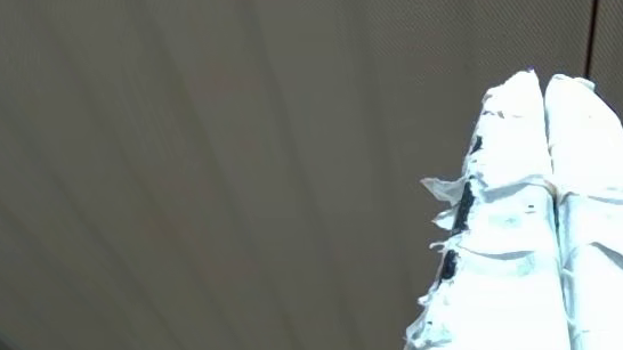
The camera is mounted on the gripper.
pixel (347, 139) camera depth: 37 cm
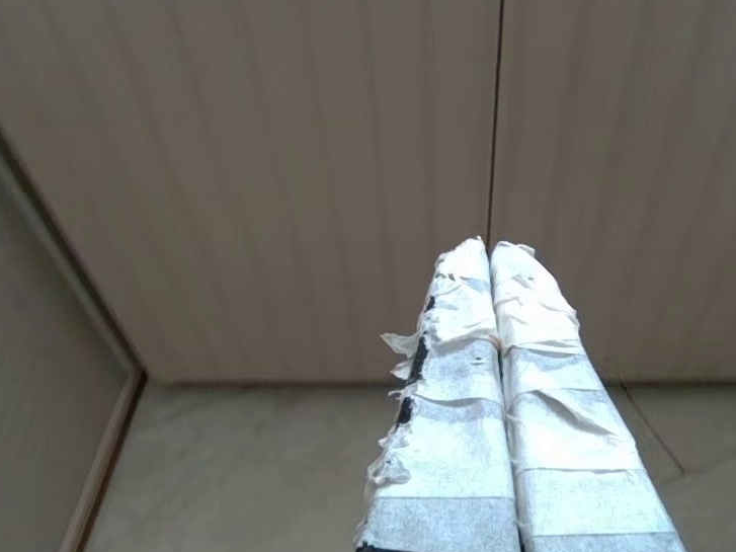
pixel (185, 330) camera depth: 79 cm
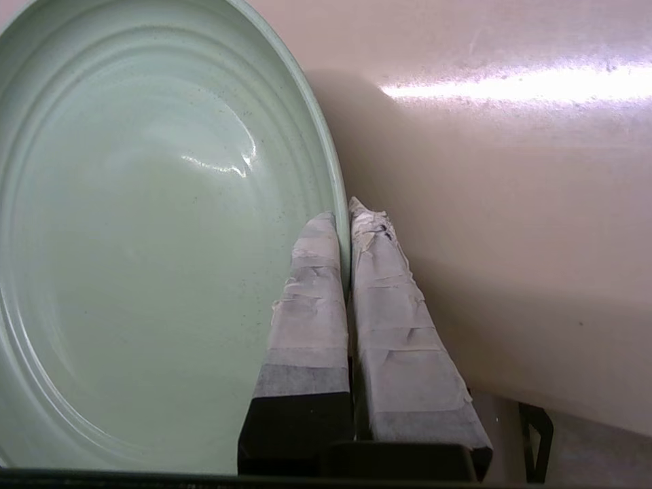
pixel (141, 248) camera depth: 18 cm
